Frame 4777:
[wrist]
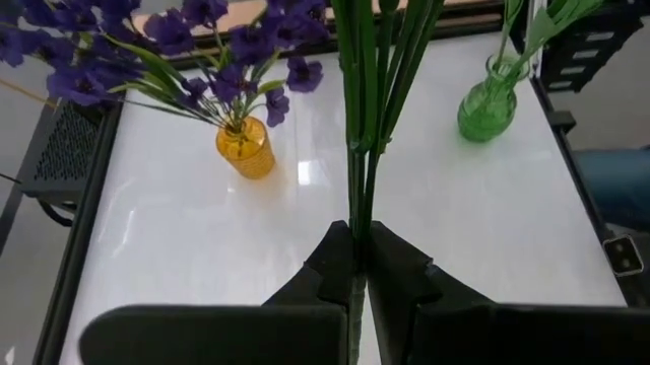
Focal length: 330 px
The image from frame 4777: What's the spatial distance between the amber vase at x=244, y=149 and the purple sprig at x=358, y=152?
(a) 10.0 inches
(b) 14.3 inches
(b) 14.3 inches
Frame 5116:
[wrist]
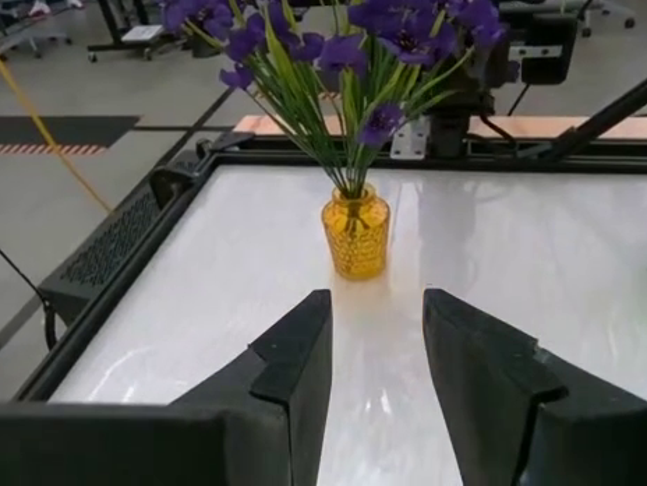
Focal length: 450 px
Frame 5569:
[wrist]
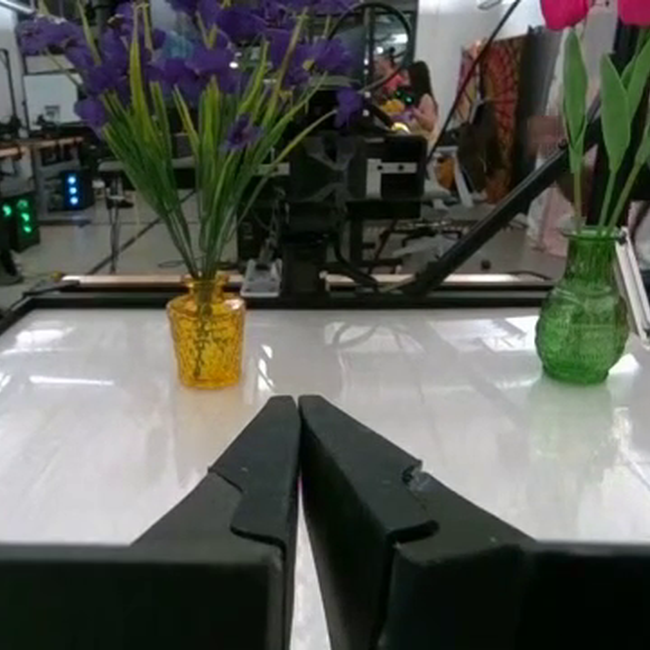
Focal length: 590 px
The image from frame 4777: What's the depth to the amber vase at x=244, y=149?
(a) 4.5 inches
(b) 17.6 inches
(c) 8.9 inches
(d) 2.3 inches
(b) 17.6 inches
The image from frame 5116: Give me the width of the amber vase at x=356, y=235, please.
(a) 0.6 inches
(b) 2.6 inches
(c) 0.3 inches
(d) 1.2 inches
(b) 2.6 inches
